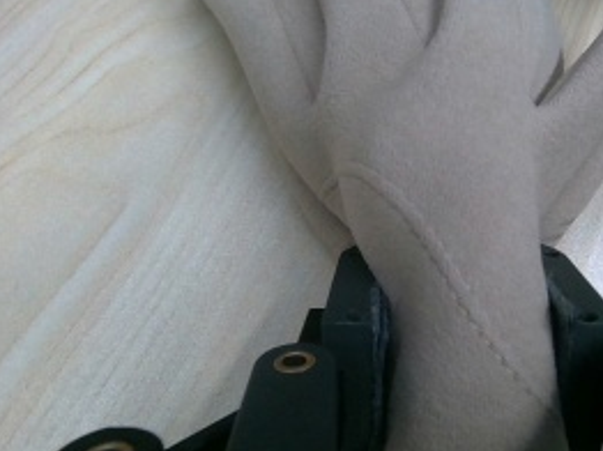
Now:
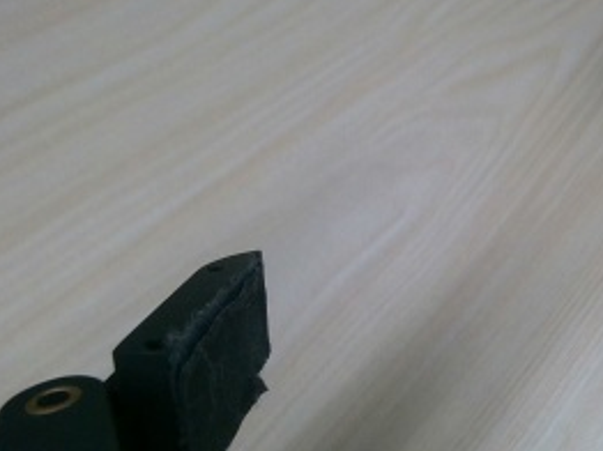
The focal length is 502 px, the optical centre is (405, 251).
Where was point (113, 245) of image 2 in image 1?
out of view
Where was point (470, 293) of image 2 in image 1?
[262, 315]
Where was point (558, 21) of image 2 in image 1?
out of view
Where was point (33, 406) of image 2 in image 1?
on the gripper
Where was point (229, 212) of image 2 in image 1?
out of view
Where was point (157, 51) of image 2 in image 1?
out of view
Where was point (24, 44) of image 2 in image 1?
out of view
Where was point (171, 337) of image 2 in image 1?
on the gripper
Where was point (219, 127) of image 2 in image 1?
out of view
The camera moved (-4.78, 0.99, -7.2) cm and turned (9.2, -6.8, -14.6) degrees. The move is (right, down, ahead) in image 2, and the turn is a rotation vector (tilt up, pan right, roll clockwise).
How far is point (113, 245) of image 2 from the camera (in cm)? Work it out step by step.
In image 1: out of view, so can't triangulate
Estimated depth ≈ 17.4 cm
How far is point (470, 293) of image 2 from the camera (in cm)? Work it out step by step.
In image 1: (262, 315)
Lens distortion: small
Without the rotation = (262, 315) rotated by (-9.2, 6.8, 14.6) degrees = (299, 364)
Disparity in x = 299 − 470 = -171 px
Pixels from centre = 299 − 405 = -106 px
Depth = (focal length × move right − pixels from centre × move ahead) ÷ disparity = (502 × (-4.78) − (-106) × (-7.2)) ÷ (-171) = (-2399.56 − 763.2) ÷ (-171) = -3162.76 ÷ (-171) = 18.5 cm
